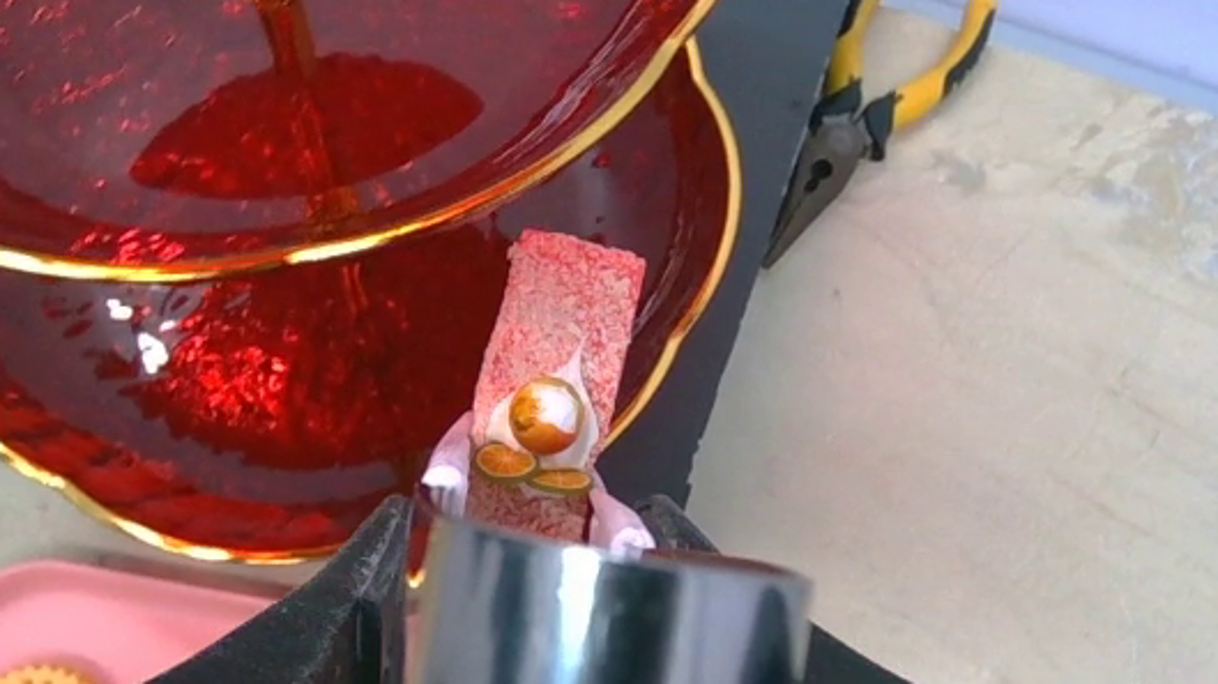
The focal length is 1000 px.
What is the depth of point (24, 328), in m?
0.269
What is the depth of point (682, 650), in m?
0.079
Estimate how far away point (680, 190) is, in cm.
28.8
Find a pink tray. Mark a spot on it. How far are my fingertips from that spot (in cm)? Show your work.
Where the fingertips would meet: at (530, 517), depth ≈ 15.0 cm
Pink tray: at (111, 622), depth ≈ 30.6 cm
Ahead = object depth − fingertip depth = 30.6 − 15.0 = 15.6 cm
Right of the fingertips ≈ -13.0 cm
Down from the fingertips ≈ 4.9 cm
Distance = √(ahead² + right² + down²) = √(15.6² + (-13.0)² + 4.9²) = 20.9 cm
